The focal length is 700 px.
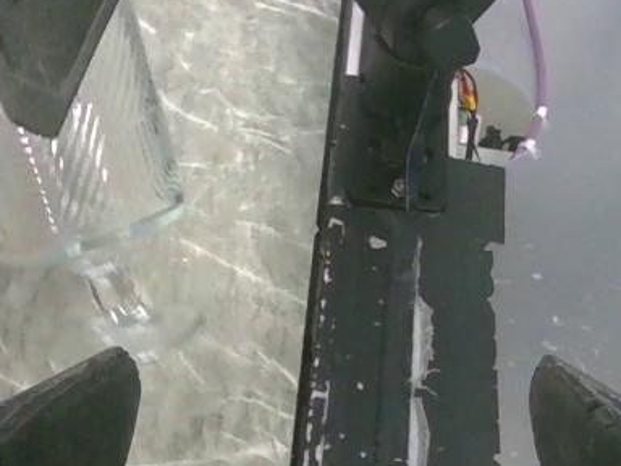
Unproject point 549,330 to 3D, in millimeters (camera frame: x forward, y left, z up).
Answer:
(438, -155, -63)

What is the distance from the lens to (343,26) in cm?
56.9

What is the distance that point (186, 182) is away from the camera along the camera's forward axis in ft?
1.574

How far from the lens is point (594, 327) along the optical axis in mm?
442

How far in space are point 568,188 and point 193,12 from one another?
318 millimetres

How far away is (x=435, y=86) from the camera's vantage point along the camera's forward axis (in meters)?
0.479

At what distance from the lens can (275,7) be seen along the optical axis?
57.6cm

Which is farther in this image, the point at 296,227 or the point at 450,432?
the point at 296,227

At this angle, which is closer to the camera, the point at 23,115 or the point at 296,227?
the point at 23,115

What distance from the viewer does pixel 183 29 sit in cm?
55.4

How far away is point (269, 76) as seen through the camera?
0.536m

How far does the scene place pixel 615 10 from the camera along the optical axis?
24.02 inches

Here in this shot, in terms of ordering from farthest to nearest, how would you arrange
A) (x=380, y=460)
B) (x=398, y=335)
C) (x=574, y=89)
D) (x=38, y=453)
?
(x=574, y=89)
(x=398, y=335)
(x=380, y=460)
(x=38, y=453)

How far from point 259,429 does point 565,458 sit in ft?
0.972

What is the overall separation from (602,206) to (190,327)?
303 millimetres

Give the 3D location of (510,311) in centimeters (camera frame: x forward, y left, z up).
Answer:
(44.3, -13.0, -5.1)

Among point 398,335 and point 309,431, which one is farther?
point 398,335

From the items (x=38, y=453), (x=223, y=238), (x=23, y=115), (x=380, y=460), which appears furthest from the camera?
(x=223, y=238)

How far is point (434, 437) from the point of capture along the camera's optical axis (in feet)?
1.296

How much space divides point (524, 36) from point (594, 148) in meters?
0.120

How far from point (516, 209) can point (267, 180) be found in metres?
0.175

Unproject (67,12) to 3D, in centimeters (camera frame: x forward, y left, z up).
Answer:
(20.4, 6.7, 6.1)

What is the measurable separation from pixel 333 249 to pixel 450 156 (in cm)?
11.9
